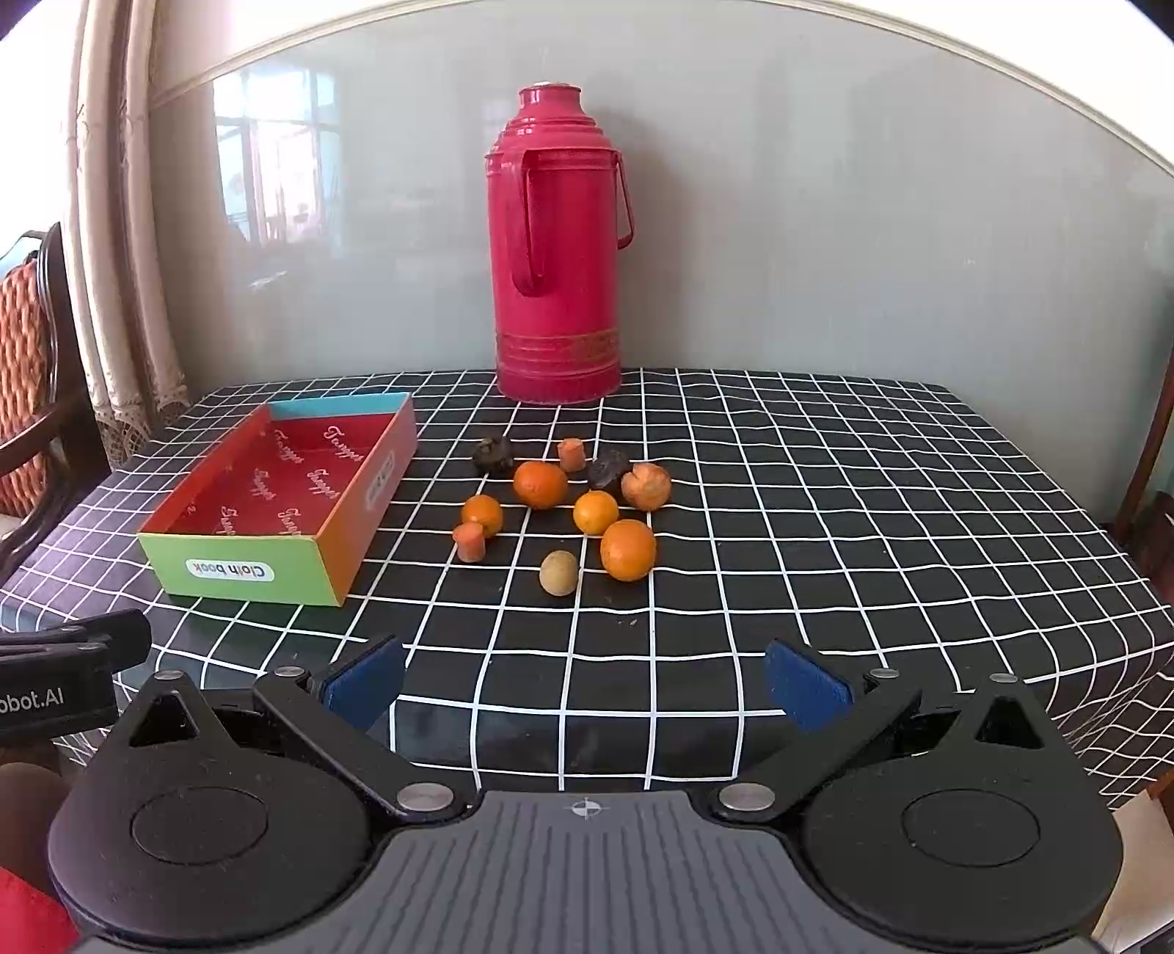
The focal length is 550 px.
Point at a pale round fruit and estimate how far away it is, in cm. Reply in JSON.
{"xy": [558, 573], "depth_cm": 33.2}
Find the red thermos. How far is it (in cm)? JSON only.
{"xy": [558, 250], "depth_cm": 51.3}
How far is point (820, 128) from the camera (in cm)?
53.3
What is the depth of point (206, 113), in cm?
52.2
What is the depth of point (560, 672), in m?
0.287
